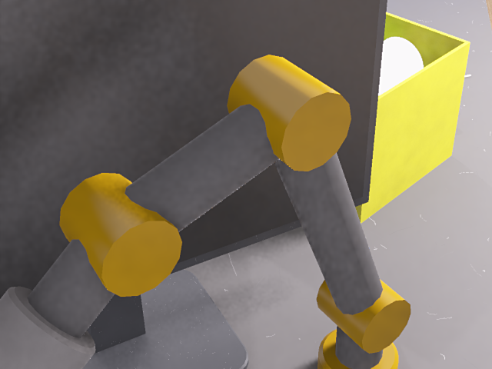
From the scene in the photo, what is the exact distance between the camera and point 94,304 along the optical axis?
1.725ft

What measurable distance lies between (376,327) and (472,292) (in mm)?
225

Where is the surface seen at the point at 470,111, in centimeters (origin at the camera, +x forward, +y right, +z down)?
(119.0, 33.1, -10.8)

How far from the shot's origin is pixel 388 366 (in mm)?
764

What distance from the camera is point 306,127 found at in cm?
52.7

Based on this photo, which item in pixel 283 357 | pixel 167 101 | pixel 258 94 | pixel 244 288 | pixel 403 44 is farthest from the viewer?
pixel 403 44

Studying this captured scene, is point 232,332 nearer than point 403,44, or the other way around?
point 232,332

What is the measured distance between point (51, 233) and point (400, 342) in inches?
14.76

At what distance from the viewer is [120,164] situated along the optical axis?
693 mm

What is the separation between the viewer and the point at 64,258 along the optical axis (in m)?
0.53

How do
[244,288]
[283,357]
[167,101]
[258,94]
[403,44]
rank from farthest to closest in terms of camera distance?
[403,44], [244,288], [283,357], [167,101], [258,94]

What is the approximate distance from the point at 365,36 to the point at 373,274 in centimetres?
22.2

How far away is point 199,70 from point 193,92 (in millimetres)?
21

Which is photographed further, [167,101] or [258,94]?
[167,101]

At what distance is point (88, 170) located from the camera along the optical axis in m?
0.68

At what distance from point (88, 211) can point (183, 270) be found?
0.40 metres

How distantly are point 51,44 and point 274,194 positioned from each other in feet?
0.94

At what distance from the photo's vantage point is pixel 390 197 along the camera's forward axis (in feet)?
3.34

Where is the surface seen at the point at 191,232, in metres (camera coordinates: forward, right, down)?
(0.777, -0.052, 0.046)

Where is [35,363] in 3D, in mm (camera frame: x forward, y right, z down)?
(505, -131, 112)

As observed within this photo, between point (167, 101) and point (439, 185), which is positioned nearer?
point (167, 101)

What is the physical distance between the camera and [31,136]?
2.093 ft

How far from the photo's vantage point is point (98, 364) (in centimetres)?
80.4
